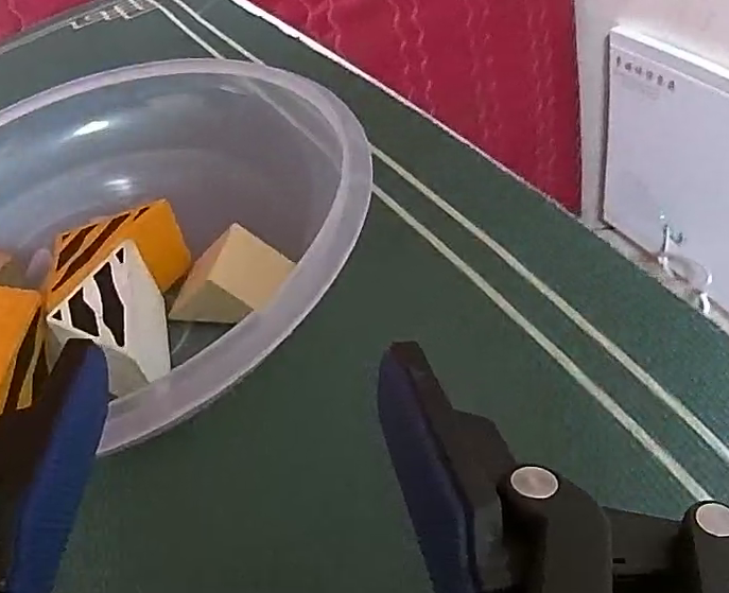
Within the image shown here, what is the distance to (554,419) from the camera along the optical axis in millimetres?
174

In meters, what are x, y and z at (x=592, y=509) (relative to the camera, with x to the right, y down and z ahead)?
(0.030, 0.028, 0.079)

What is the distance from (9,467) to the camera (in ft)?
0.252

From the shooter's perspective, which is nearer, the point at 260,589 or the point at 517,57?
the point at 260,589

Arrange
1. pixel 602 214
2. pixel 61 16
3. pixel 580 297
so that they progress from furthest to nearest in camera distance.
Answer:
pixel 602 214 → pixel 61 16 → pixel 580 297

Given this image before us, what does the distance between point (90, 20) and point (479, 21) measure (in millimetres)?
452

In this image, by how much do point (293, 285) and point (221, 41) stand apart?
278 millimetres

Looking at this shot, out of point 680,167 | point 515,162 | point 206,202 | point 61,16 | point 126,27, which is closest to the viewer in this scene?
point 206,202

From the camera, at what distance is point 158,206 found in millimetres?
207

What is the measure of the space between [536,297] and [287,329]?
0.087 m

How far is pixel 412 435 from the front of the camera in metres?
0.101

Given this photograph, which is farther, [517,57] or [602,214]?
[602,214]

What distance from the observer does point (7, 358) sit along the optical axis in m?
0.167

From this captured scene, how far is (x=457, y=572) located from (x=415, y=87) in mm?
698

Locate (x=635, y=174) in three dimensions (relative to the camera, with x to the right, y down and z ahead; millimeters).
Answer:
(388, -155, 861)

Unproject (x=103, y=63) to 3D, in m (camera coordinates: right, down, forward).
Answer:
(-0.175, -0.157, 0.397)

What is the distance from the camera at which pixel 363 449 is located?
0.581 feet

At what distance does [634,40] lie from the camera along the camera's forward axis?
2.425ft

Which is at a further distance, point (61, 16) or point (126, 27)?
point (61, 16)

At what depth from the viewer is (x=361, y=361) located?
7.84 inches

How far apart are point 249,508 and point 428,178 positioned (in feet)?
0.478

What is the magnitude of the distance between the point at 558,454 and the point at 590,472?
1.0 cm

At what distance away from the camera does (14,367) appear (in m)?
0.166
